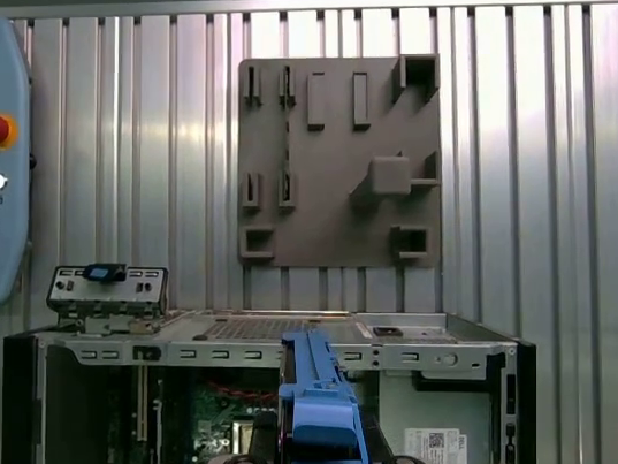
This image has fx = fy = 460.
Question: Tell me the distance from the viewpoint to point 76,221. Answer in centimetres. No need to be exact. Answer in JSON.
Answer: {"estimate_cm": 48}

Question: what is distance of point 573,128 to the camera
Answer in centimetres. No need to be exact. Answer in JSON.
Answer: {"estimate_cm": 49}

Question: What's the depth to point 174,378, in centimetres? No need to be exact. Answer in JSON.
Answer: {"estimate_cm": 41}

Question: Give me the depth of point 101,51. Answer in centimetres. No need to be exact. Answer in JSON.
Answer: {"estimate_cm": 49}

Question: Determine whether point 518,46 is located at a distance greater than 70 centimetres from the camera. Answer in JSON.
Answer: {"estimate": false}

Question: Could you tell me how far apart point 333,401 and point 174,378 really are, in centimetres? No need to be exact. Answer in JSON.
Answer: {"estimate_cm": 32}

